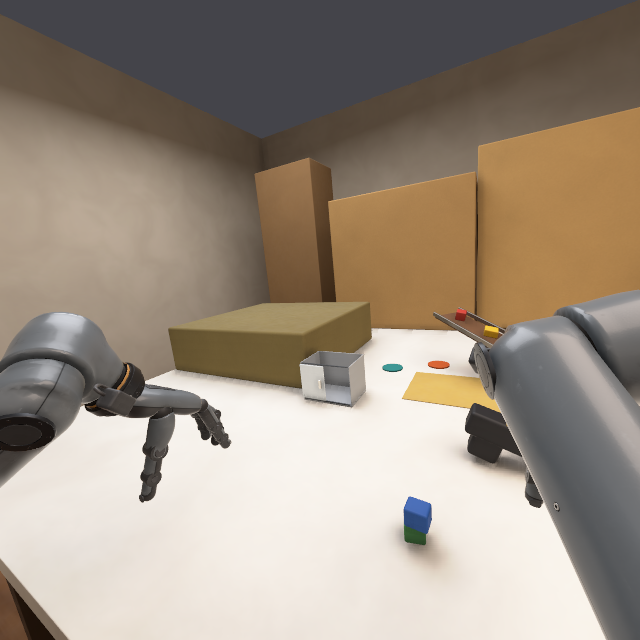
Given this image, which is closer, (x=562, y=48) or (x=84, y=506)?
(x=84, y=506)

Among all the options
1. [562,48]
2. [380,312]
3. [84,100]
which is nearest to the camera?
[380,312]

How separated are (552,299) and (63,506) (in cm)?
203.6

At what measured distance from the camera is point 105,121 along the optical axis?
7.298ft

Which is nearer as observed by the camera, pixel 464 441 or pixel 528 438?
pixel 528 438

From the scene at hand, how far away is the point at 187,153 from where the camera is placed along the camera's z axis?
2836 mm

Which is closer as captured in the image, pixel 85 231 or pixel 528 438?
pixel 528 438

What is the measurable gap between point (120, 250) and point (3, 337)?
918mm

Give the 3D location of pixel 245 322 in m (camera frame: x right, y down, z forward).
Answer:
(-0.345, 0.012, 1.370)

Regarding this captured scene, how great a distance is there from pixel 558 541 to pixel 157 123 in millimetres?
3450

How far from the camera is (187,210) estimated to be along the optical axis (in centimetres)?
284.5

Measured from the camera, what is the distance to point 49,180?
194.5 cm

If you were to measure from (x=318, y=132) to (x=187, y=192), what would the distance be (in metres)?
1.65

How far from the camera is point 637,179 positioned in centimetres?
129.8

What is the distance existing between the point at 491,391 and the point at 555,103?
335.5 cm

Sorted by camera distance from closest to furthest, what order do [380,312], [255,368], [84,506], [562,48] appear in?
1. [84,506]
2. [255,368]
3. [380,312]
4. [562,48]

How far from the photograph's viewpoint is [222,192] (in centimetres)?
321.8

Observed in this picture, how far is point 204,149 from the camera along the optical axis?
3006mm

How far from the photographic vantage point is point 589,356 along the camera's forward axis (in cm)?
17.5

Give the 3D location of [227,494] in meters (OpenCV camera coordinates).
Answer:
(-0.196, 0.370, 0.626)

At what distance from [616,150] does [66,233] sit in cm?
314.0

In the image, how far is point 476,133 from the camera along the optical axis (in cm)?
269.0

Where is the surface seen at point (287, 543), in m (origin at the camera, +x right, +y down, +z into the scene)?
(-0.055, 0.381, 0.503)
